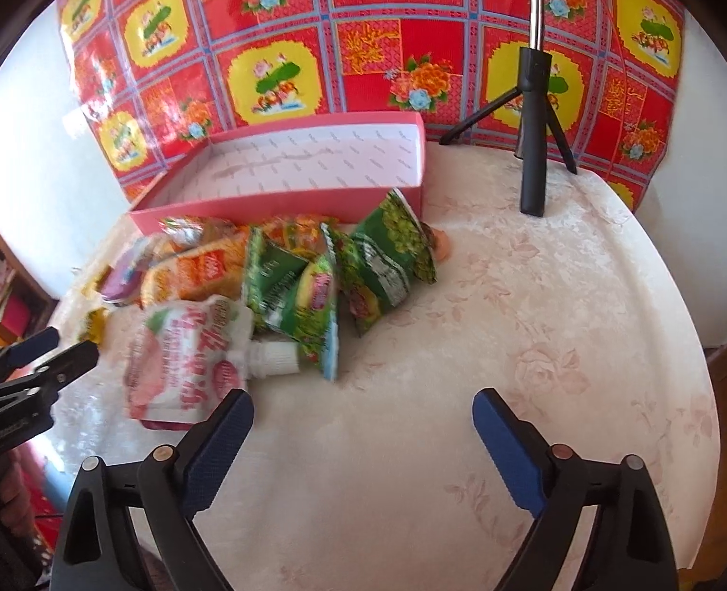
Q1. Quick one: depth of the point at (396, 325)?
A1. 0.152 metres from the camera.

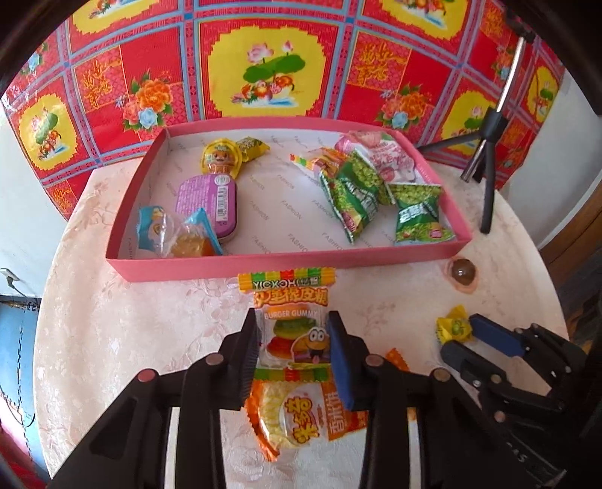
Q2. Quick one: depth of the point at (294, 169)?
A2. 0.212 metres from the camera.

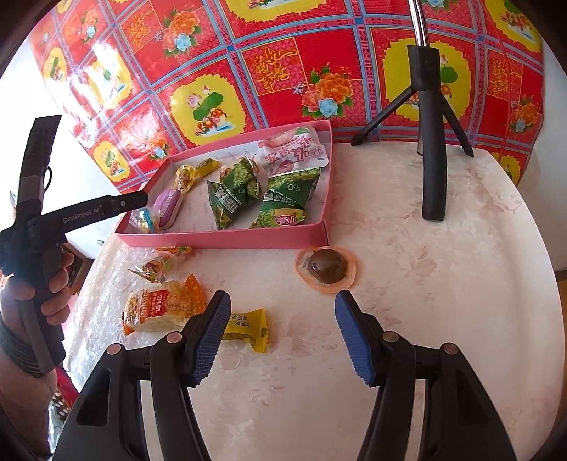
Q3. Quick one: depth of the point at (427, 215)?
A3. 0.154 metres from the camera.

